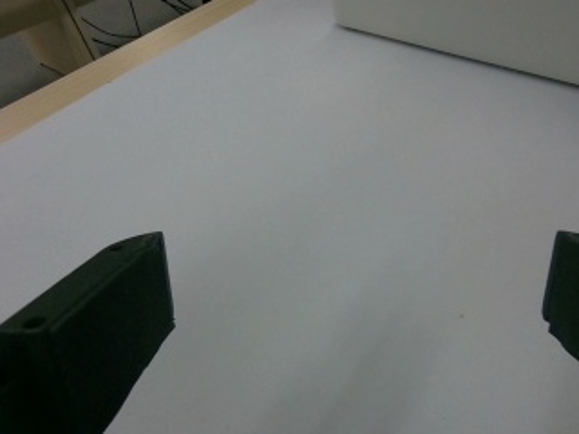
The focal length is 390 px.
How far is pixel column 543, row 413 from where the picture was taken? (Unit: mm) Leave out the unit.
156

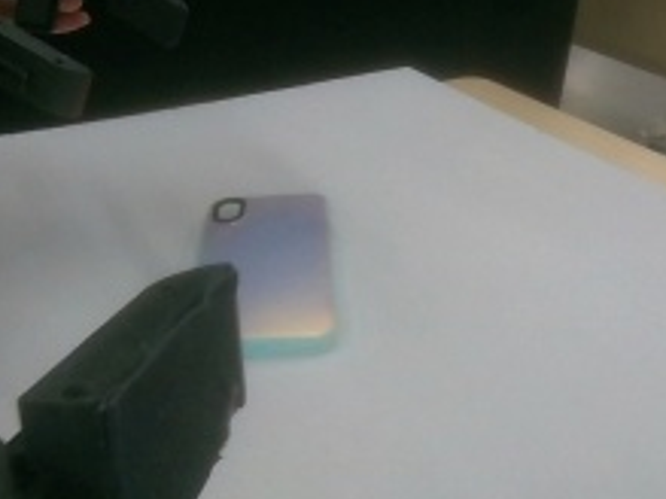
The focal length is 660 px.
How far is pixel column 631, row 147 from where the picture was taken? (Unit: mm) Leave out the unit.
566

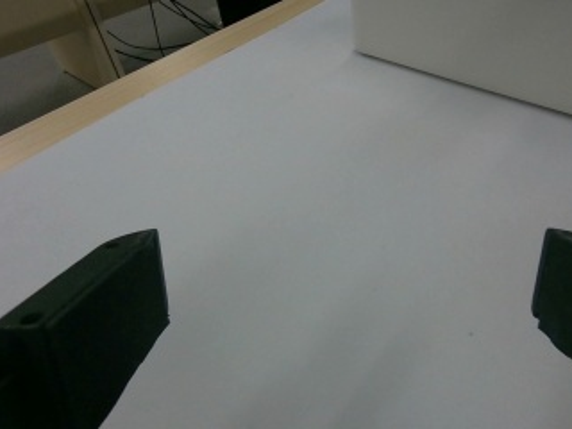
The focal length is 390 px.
How far is pixel column 381, row 140 from where the picture was taken? (Unit: mm) Leave out the unit.
318

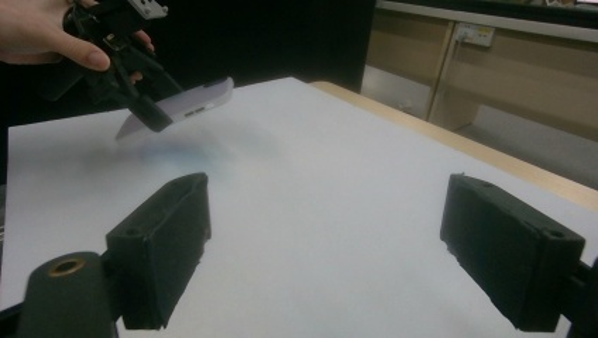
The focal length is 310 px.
How far is pixel column 233, row 68 from where the picture was taken? (Unit: mm) Leave out the unit.
1319

